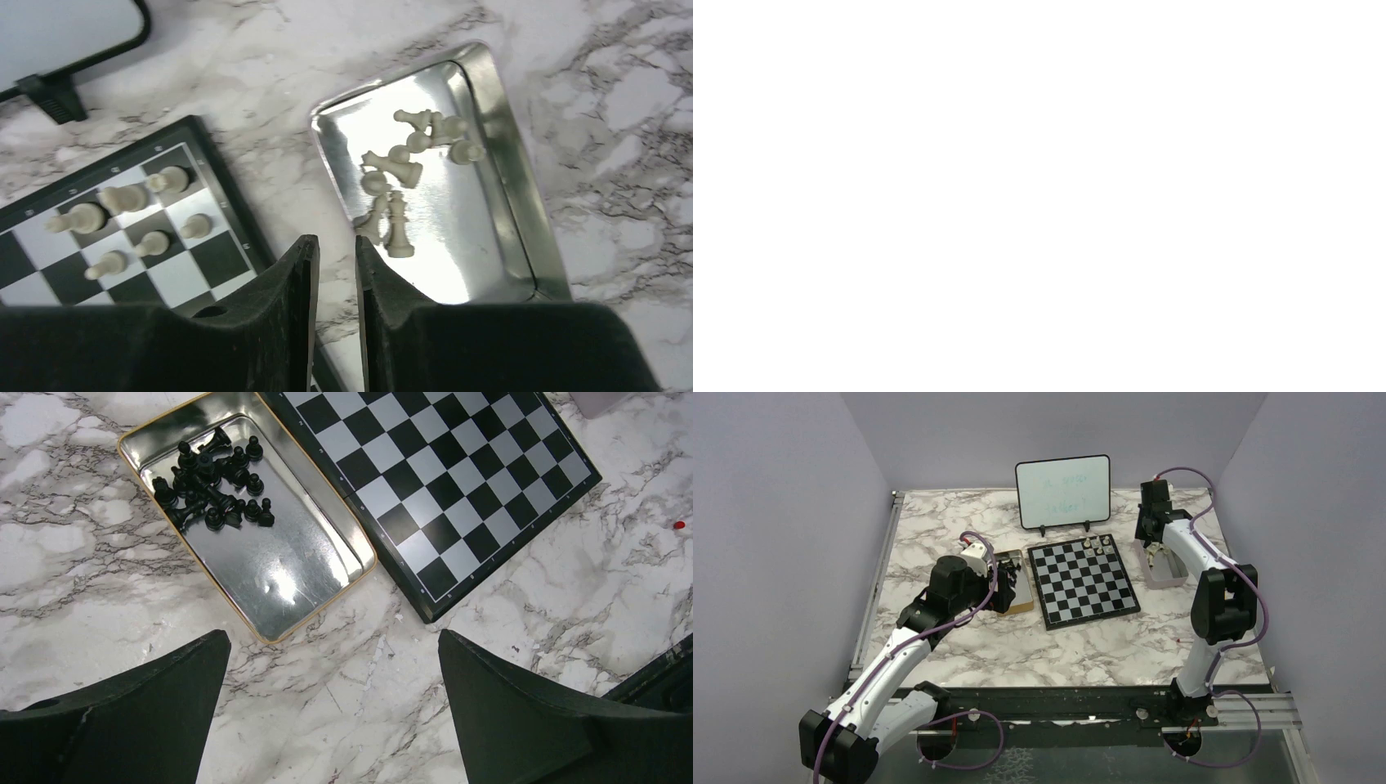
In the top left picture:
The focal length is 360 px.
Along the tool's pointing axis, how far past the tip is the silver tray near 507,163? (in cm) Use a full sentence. The axial distance from the jaws to the silver tray near 507,163 is 10.0 cm.
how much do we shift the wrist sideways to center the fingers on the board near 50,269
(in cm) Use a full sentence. The horizontal offset in the image from the tool tip to the board near 50,269 is 19.5 cm left.
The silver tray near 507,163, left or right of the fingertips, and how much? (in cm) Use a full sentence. Relative to the jaws, the side-to-side position of the silver tray near 507,163 is 11.9 cm right.
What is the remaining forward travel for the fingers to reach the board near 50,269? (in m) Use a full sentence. The forward distance from the fingertips along the gripper's pointing direction to the board near 50,269 is 0.033 m.
